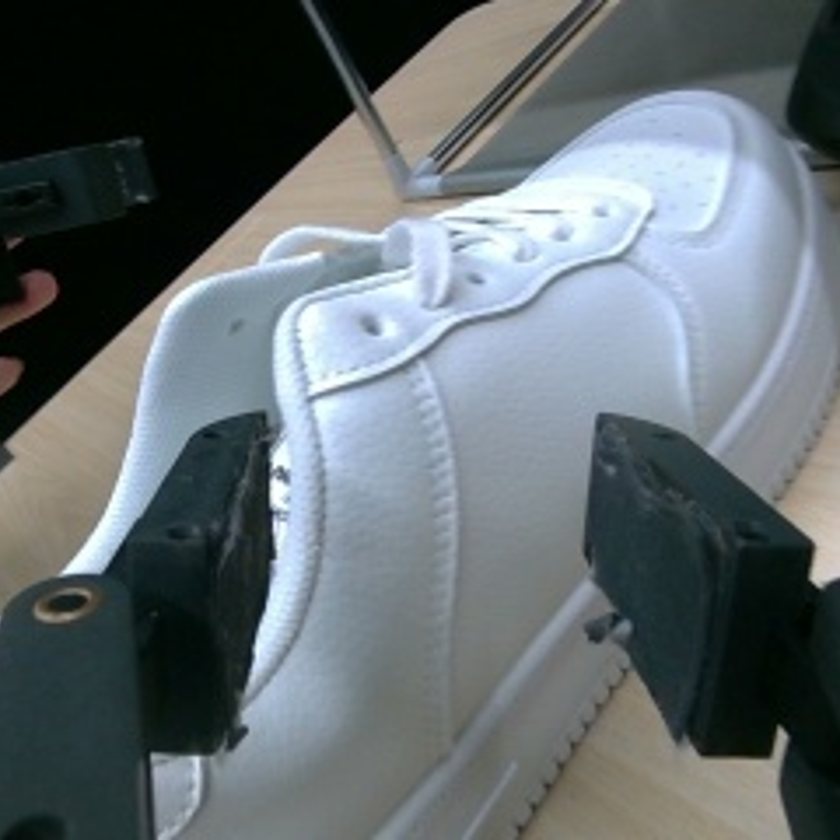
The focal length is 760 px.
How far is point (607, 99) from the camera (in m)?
0.376
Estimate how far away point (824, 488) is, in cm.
18.0
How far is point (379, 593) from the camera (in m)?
0.125
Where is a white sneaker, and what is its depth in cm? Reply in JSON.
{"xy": [628, 288], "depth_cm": 16.6}
